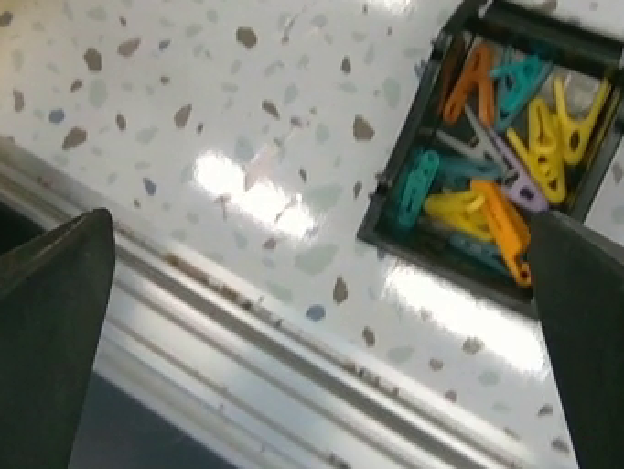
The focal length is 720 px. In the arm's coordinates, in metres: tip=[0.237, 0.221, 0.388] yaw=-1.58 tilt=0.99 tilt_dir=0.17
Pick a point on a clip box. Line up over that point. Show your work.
Clip box: pixel (504, 149)
Spot straight below the gripper: (461, 211)
Offset right in the image ≈ 0.028 m
Offset up in the image ≈ 0.041 m
Image right, in the arm's axes = (cos(yaw), sin(yaw)) = (cos(-1.58), sin(-1.58)) = (-0.009, -1.000)
Image up, in the arm's axes = (-sin(yaw), cos(yaw)) = (1.000, -0.009)
Move = offset right × image right + offset up × image up = 0.028 × (-0.009, -1.000) + 0.041 × (1.000, -0.009) = (0.041, -0.028) m
Goal = tip + move = (0.237, 0.221) + (0.041, -0.028) = (0.278, 0.193) m
Length of the move = √(0.041² + (-0.028)²) = 0.050 m
Lined up before the move (within 0.02 m)? 0.050 ≥ 0.02, so no
